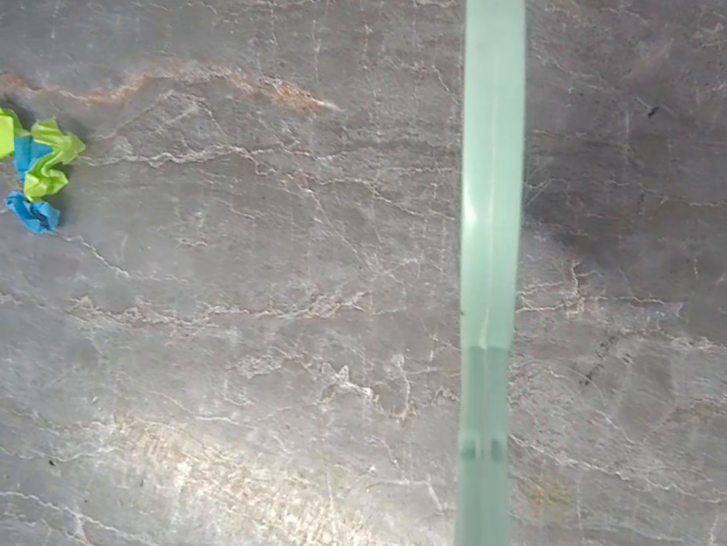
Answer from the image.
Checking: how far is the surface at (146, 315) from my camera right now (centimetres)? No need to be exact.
Approx. 30cm.
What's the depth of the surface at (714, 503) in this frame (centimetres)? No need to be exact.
Approx. 23cm.
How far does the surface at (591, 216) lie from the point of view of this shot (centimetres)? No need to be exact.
Approx. 25cm.
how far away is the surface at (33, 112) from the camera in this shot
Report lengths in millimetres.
Approx. 319mm.
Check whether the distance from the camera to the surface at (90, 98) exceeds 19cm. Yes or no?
Yes.
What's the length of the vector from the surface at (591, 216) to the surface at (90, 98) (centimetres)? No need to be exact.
Approx. 24cm.
